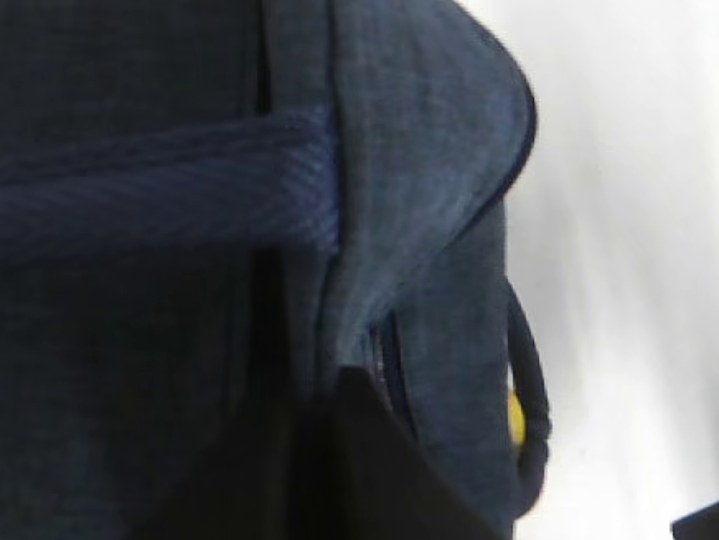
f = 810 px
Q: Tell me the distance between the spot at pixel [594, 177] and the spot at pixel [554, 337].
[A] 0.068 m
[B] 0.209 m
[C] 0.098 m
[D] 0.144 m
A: C
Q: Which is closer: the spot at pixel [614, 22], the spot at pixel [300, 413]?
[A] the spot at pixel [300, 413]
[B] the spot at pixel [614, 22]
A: A
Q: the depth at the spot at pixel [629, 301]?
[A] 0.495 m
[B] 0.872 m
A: A
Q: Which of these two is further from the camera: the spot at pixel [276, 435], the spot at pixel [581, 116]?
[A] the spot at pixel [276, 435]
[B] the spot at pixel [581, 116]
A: B
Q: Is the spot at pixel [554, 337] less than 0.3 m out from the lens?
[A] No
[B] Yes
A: A
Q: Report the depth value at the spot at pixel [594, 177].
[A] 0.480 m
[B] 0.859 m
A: A
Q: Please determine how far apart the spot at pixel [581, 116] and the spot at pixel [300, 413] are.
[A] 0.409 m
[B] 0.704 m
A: A
